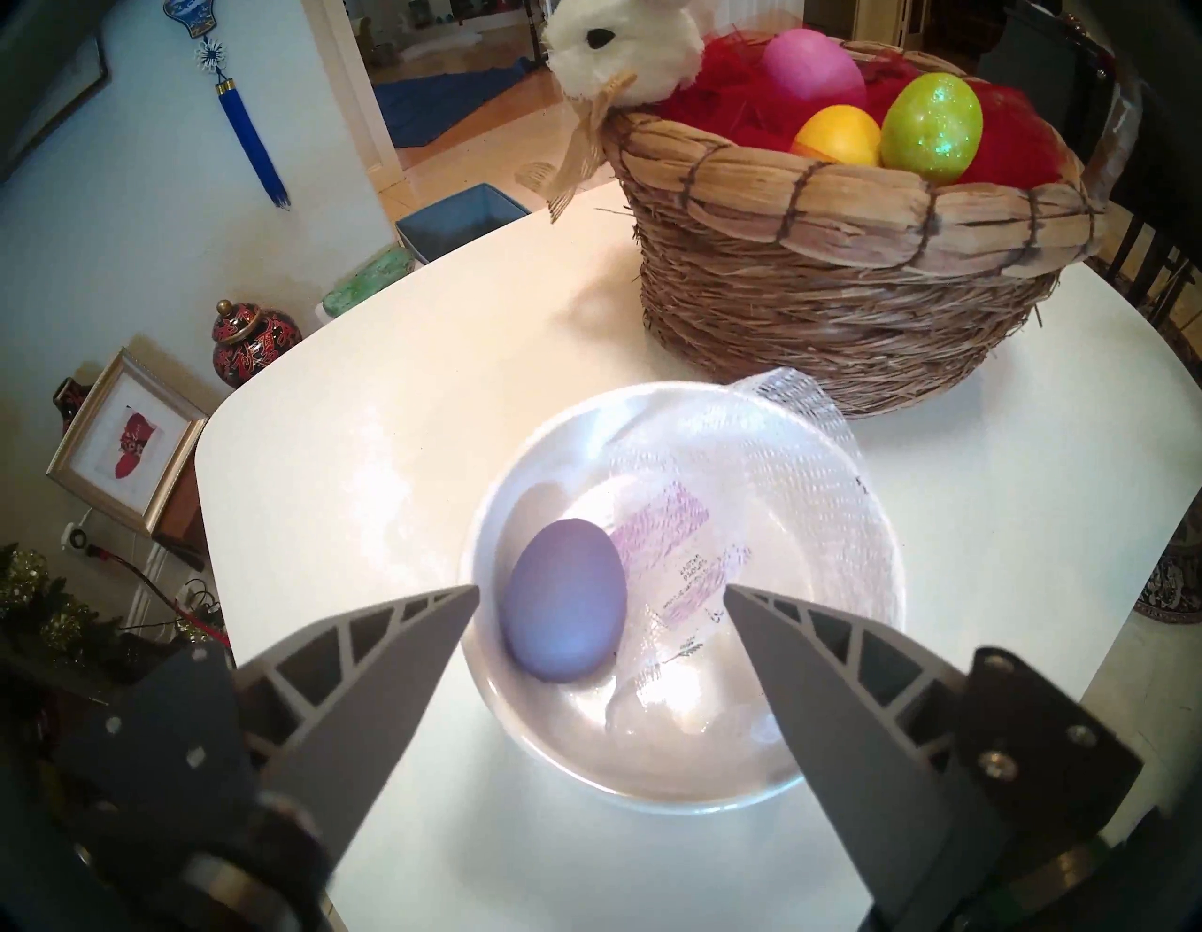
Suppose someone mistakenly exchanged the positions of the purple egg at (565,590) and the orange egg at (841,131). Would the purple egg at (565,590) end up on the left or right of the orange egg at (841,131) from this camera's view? right
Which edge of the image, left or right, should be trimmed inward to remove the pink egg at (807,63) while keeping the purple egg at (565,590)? right
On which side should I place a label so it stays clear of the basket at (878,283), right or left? left
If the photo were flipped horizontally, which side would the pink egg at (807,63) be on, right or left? left
